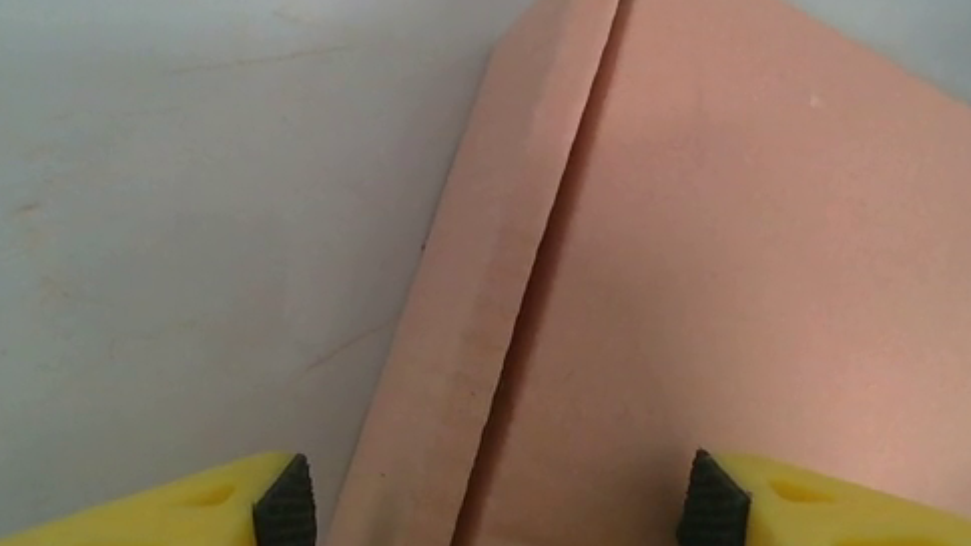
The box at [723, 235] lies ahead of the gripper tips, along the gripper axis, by 3.0 cm.
